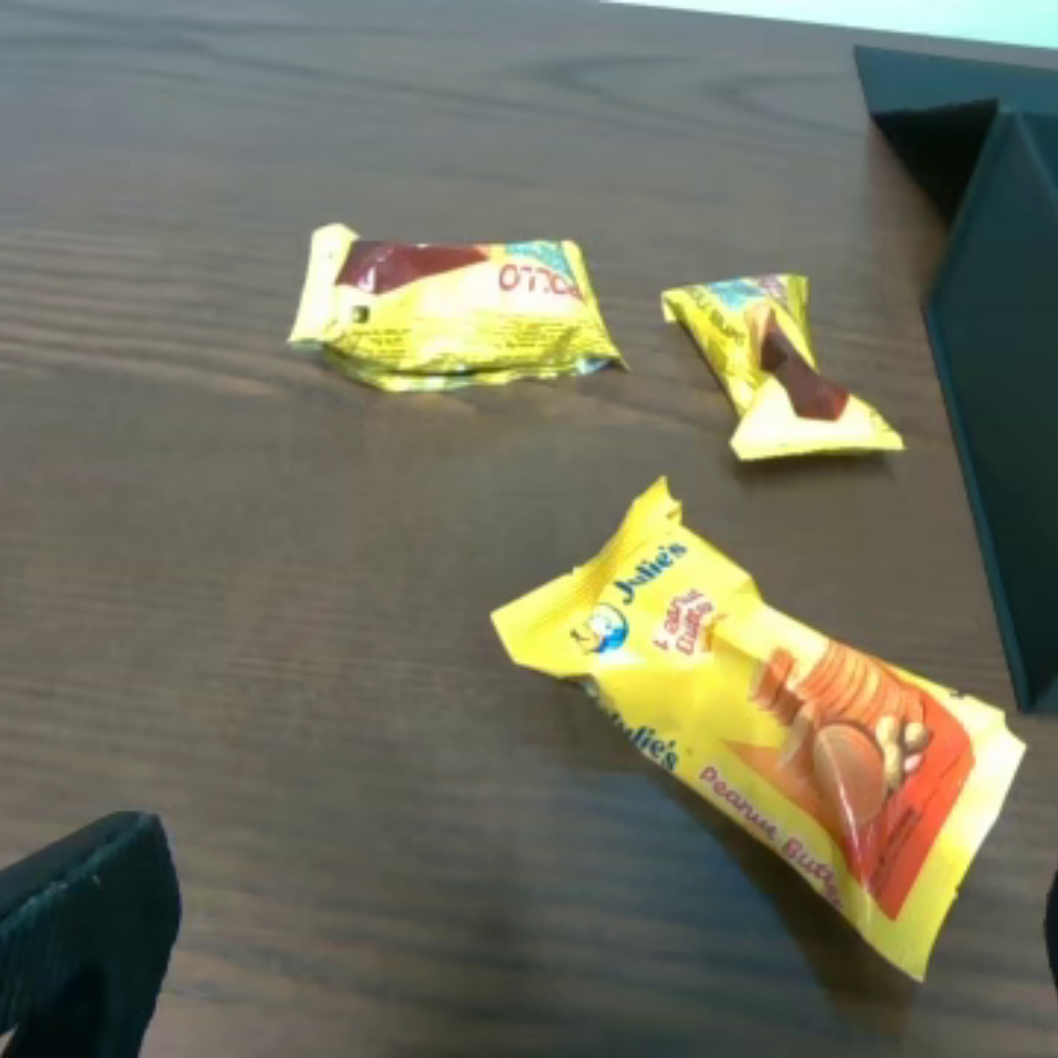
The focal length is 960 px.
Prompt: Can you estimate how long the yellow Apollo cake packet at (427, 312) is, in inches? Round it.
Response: It comes to about 4 in.

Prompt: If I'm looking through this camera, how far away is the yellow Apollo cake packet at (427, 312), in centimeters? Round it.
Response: 30 cm, roughly.

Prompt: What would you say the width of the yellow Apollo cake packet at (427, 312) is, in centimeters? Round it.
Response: 5 cm wide.

